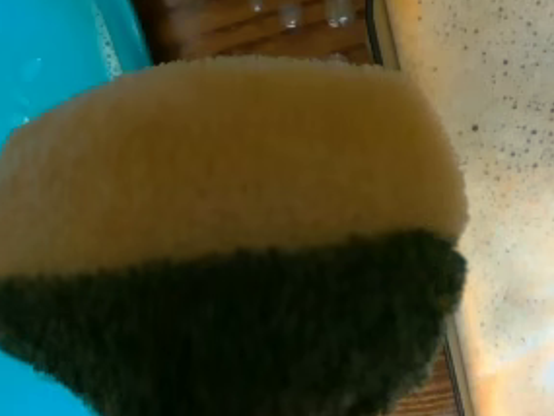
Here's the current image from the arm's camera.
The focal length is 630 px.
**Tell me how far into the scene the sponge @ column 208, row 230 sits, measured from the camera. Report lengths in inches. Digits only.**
2.8

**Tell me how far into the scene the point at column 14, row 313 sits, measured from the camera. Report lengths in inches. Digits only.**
2.8

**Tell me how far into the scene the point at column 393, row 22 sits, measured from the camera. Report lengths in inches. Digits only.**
5.9

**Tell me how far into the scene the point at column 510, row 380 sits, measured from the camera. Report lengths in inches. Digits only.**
8.4

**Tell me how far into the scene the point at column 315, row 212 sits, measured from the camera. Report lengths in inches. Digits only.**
2.8

